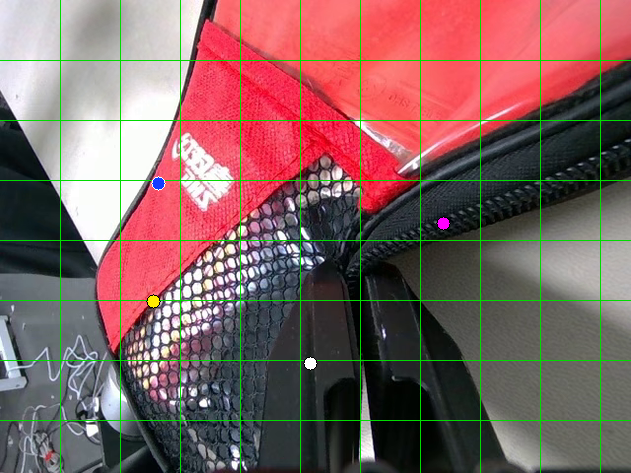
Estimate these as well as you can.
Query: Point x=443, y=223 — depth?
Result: 72 mm
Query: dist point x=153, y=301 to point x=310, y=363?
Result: 87 mm
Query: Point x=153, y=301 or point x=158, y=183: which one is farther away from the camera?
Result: point x=158, y=183
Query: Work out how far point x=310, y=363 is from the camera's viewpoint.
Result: 64 mm
